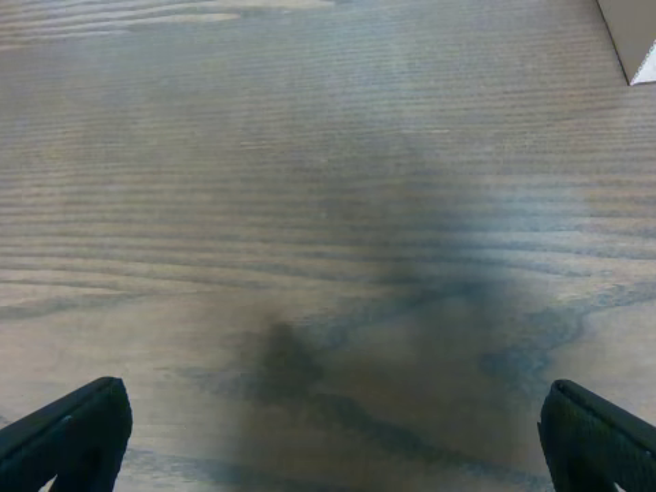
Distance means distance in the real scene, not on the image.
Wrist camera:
**Question:** Compute the norm of the vector from the spot at pixel (536,168) to the spot at pixel (216,138).
**Answer:** 15.8 cm

**Question:** How far does the camera sit from the spot at pixel (323,58)?
**Answer:** 24.6 cm

**Question:** Which is the closer of the two, the spot at pixel (536,168) or the spot at pixel (216,138)?
**Answer:** the spot at pixel (536,168)

**Question:** Which sits in front relative to the camera, the spot at pixel (196,395) or the spot at pixel (469,94)?
**Answer:** the spot at pixel (196,395)

